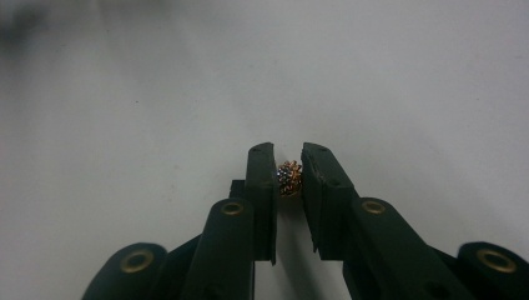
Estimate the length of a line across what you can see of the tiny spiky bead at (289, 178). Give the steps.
Physical size ≈ 1.2 cm
Opposite edges: (289, 161), (289, 195)
Size in pixels = 195 - 161 = 34 px
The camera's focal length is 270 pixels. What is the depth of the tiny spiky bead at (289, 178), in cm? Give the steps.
Distance from the camera = focal length × physical size / size in pixels = 270 × 1.2 / 34 = 9.5 cm
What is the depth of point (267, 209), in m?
0.074
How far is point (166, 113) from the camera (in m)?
0.141
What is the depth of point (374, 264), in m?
0.054
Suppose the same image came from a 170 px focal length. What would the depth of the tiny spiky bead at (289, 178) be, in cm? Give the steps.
Distance from the camera = focal length × physical size / size in pixels = 170 × 1.2 / 34 = 6.0 cm
